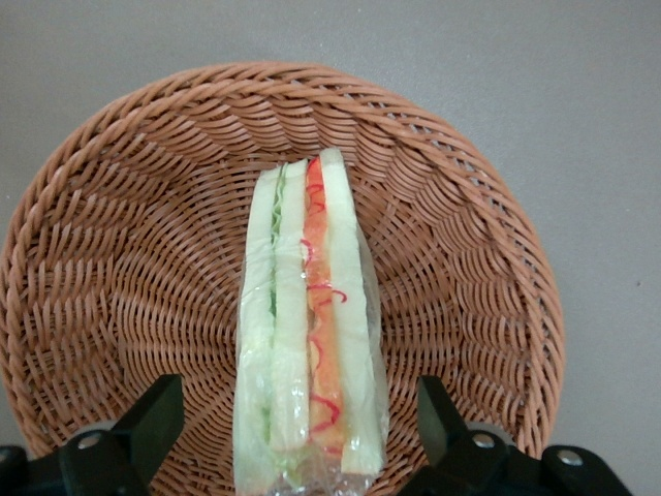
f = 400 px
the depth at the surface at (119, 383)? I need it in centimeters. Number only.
25.8

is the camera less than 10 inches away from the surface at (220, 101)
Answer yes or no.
yes

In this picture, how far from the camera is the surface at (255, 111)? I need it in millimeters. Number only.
192

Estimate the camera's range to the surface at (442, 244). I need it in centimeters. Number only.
22.1

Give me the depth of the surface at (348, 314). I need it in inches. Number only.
5.9

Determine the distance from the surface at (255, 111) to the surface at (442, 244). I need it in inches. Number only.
4.7

